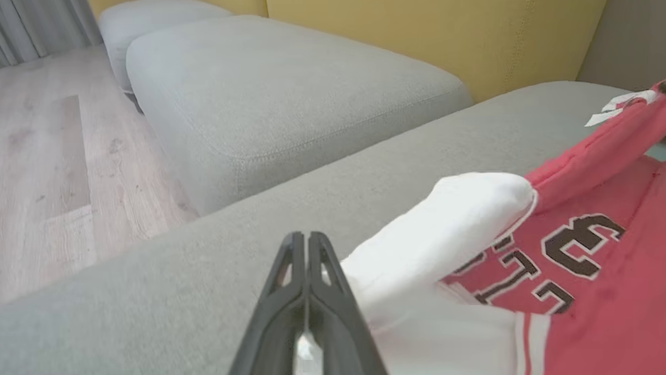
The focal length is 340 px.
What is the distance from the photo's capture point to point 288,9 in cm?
128.8

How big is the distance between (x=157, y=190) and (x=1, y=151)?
2.940 ft

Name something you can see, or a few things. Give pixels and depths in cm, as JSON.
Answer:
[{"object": "yellow backrest", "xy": [415, 15], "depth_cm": 82.5}]

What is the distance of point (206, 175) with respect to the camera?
536 millimetres

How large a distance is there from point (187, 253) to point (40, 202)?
105.0cm

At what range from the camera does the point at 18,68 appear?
2316 millimetres

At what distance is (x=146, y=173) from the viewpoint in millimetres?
1076

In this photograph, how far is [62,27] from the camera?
258.0cm

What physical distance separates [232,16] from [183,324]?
1.298 metres

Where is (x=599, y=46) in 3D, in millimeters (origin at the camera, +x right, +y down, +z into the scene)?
(608, -322, 818)

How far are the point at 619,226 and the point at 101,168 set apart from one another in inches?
52.57

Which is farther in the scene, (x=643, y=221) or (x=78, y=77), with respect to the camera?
(x=78, y=77)

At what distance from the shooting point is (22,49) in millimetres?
2474

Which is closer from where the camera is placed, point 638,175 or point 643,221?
point 643,221

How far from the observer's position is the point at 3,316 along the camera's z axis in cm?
23.6

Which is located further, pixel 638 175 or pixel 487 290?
pixel 638 175

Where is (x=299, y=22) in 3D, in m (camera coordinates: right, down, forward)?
(-0.125, -0.594, 1.251)

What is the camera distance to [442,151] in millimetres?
397
